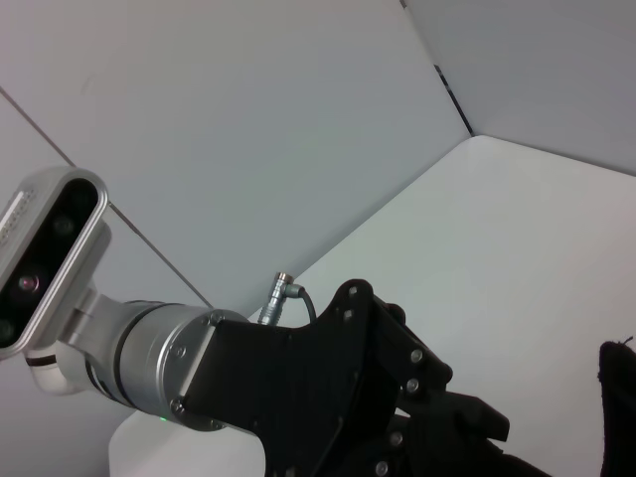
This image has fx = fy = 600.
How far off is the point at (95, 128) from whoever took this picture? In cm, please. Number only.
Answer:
62.9
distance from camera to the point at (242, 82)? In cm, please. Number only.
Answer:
66.3
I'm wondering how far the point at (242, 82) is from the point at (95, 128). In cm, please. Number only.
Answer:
16.2
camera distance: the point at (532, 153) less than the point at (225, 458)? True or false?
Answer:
False.
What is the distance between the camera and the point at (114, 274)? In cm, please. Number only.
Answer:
69.0
